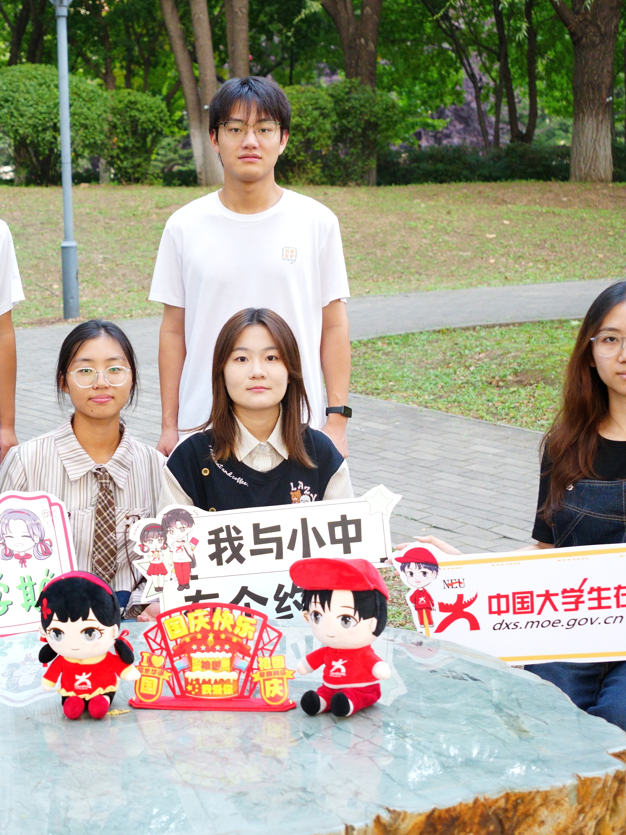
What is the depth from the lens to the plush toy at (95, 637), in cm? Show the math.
Opposite edges: (84, 571), (93, 718)
Physical span across the view ≈ 25.2 cm
Span in pixels = √((93 - 84)² + (718 - 571)²) = 147 px
Focal length ≈ 1600 px
Depth = focal length · physical span / span in pixels = 1600 · 25.2 / 147 = 274.3 cm
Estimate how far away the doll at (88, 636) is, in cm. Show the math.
Opposite edges: (61, 574), (101, 718)
Physical span across the view ≈ 25.5 cm
Span in pixels = √((101 - 61)² + (718 - 574)²) = 149 px
Depth = focal length · physical span / span in pixels = 1600 · 25.5 / 149 = 273.8 cm
